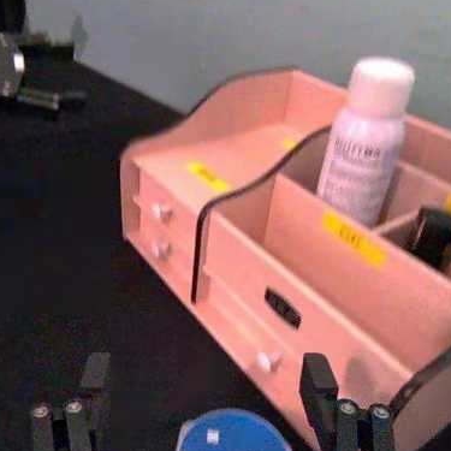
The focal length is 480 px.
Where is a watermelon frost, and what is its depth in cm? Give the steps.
Position in the image: (232, 444)
Endpoints: (177, 435), (288, 443)
Size in the image = √((288 − 177)² + (443 − 435)²) = 111 px
Physical size ≈ 5.3 cm
Distance from the camera = focal length × physical size ÷ size in the image = 480 × 5.3 ÷ 111 = 22.9 cm
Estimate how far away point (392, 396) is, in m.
0.224
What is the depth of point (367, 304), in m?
0.298
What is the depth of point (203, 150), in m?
0.418
